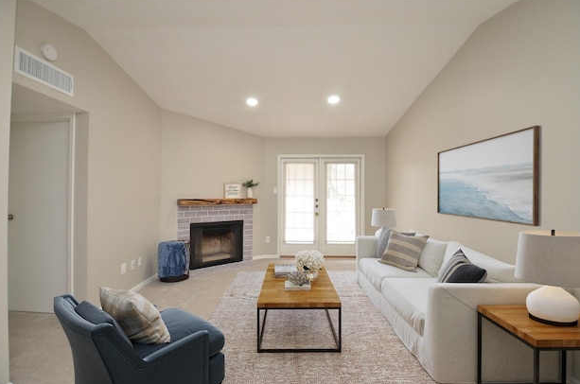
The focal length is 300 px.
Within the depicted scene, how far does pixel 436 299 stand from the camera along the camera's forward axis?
1.99 m

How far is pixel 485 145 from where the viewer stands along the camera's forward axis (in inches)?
117

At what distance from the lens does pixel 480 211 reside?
3.03 m

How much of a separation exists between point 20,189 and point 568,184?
4.92 metres

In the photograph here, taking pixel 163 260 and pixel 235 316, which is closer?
pixel 235 316

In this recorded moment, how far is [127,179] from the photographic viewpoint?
3792 millimetres

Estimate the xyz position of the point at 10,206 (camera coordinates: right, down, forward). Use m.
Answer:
(-2.97, 0.16, 3.21)

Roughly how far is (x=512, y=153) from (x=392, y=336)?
1.91 meters

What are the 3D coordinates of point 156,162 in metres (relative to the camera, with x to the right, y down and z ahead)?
(-2.03, -0.45, 4.59)

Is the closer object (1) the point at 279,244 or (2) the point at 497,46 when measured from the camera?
(2) the point at 497,46

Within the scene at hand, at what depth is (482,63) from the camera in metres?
3.02

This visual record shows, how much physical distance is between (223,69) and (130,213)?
218cm

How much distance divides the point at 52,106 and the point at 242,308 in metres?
2.77

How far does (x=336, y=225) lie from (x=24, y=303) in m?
4.74

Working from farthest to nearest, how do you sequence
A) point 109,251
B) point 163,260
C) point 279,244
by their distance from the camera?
point 279,244 > point 163,260 > point 109,251

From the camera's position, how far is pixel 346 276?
4.61 meters

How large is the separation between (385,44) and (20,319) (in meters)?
4.78

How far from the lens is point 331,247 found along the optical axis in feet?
19.8

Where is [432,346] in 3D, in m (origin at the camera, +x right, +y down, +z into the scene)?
(0.96, 1.04, 2.01)

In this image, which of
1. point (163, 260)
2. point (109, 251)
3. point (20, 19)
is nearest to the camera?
point (20, 19)

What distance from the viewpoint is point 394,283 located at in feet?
9.48

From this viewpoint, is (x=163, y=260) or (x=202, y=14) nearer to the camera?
(x=202, y=14)

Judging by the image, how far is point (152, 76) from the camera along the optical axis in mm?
3871
